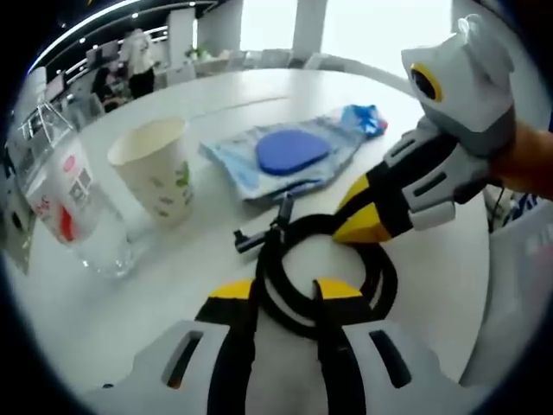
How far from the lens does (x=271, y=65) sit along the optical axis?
6.605 ft

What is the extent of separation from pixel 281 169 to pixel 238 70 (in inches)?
106.13

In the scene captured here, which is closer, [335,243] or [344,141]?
[335,243]

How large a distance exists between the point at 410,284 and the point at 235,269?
0.15 metres

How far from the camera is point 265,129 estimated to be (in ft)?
0.82

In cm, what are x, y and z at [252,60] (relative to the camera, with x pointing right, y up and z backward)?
(-44.9, 205.1, -203.1)

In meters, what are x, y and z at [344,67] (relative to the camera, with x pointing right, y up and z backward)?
(0.854, 1.927, -1.963)

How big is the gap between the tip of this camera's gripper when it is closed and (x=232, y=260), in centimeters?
3.9

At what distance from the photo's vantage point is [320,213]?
159mm

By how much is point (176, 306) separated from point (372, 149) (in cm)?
33.4

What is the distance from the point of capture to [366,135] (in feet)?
0.96

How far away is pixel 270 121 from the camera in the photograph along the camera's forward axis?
309mm

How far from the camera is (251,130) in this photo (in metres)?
0.24

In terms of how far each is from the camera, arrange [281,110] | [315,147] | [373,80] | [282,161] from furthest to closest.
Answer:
[373,80]
[281,110]
[315,147]
[282,161]

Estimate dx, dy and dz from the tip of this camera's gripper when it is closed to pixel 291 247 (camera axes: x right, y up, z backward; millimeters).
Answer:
(9, 15, -20)

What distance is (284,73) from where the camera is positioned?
79.9cm

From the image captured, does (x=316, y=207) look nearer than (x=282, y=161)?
Yes

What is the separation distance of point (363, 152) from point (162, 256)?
29.4cm

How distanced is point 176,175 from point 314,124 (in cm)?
23.4

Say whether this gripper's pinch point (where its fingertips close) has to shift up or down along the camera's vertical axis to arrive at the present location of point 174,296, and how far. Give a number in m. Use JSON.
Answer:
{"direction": "down", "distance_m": 0.018}

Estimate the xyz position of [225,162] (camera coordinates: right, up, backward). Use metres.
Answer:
(-0.057, 0.039, -0.170)

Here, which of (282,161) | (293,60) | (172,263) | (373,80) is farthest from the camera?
(293,60)

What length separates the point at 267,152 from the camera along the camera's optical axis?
210 millimetres

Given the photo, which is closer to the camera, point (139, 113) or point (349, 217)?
point (349, 217)

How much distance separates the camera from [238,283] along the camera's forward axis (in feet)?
0.33

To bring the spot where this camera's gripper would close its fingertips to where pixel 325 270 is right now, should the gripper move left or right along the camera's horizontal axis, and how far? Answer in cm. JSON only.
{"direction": "right", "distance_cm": 3.5}

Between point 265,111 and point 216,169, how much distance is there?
0.699ft
